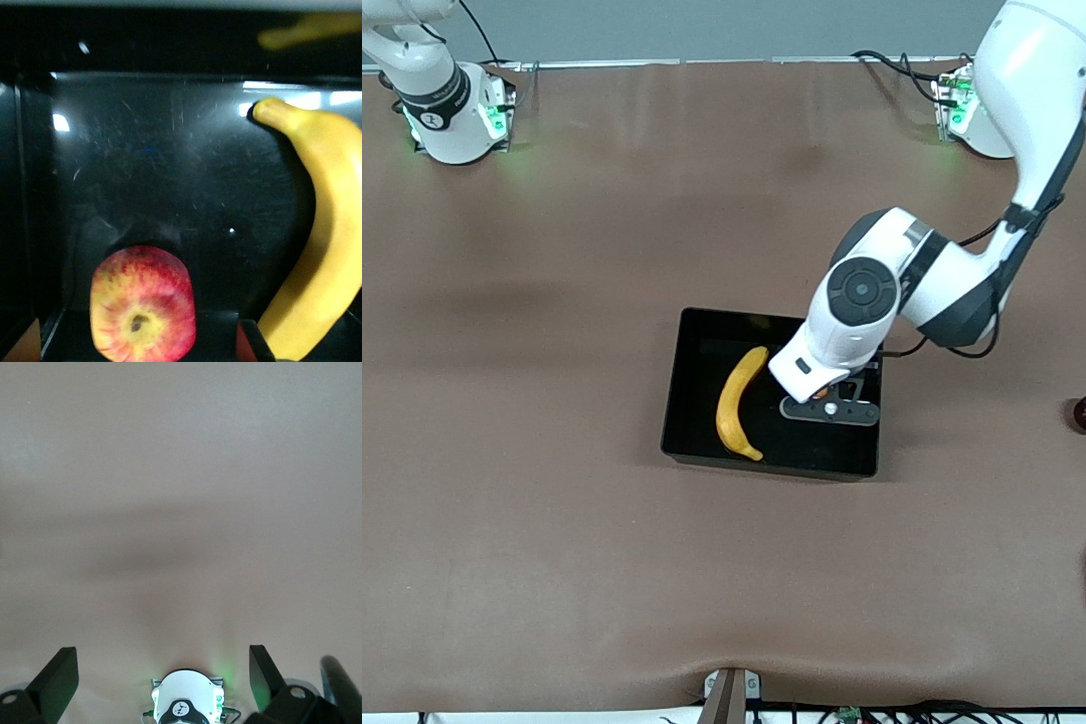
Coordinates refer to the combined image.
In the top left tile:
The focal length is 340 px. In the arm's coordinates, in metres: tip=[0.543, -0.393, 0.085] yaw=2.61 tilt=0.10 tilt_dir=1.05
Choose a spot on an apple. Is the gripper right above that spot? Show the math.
Apple: pixel (143, 307)
Where the gripper would land: (140, 313)
Gap right in the picture ≈ 0.002 m
Gap up in the picture ≈ 0.005 m
Picture right, in the arm's axes = (cos(yaw), sin(yaw)) = (cos(2.61), sin(2.61)) = (-0.862, 0.507)
Picture up, in the arm's axes = (-sin(yaw), cos(yaw)) = (-0.507, -0.862)
Move = gap right × picture right + gap up × picture up = 0.002 × (-0.862, 0.507) + 0.005 × (-0.507, -0.862) = (-0.004, -0.003) m
Target = tip + move = (0.543, -0.393) + (-0.004, -0.003) = (0.539, -0.396) m
Distance to move = √((-0.004)² + (-0.003)²) = 0.005 m
Lined up (within 0.02 m)? 0.005 < 0.02, so yes
